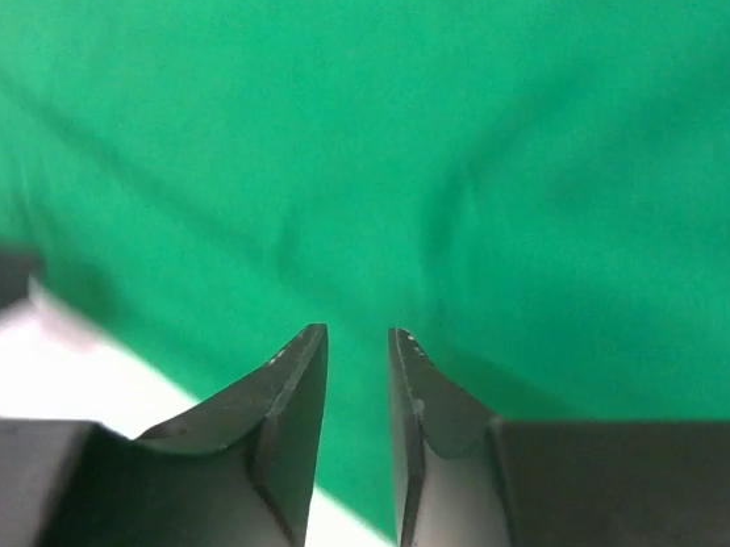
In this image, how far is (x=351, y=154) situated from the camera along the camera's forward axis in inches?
8.72

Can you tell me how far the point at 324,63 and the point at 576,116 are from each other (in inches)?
4.26

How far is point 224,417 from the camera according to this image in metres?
0.081

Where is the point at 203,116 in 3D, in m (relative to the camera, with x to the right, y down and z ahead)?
(-0.081, -0.079, 0.260)

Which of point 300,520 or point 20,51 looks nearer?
point 300,520

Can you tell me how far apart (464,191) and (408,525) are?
0.477 ft

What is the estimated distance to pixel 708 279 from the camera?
163 mm

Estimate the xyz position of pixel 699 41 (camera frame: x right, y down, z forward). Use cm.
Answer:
(10.5, -7.3, 15.9)

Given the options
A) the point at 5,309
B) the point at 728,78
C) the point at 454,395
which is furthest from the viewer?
the point at 5,309

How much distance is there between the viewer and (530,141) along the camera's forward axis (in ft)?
0.611

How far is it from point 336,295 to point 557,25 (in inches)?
5.35

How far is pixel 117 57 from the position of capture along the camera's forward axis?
0.287 meters

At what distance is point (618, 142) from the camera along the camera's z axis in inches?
6.79

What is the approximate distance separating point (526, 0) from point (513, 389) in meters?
0.143

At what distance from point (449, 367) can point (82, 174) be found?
0.249 metres

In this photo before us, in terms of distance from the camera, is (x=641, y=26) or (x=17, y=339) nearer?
(x=641, y=26)

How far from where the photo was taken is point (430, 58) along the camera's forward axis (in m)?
0.201

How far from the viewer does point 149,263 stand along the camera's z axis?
29.1cm

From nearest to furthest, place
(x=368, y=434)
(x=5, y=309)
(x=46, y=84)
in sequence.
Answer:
(x=368, y=434)
(x=5, y=309)
(x=46, y=84)

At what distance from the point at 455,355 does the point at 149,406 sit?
0.195 metres

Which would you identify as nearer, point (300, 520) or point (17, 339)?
point (300, 520)

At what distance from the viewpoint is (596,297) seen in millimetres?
180

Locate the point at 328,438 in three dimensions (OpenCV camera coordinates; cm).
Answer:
(-1.7, 7.8, 24.2)
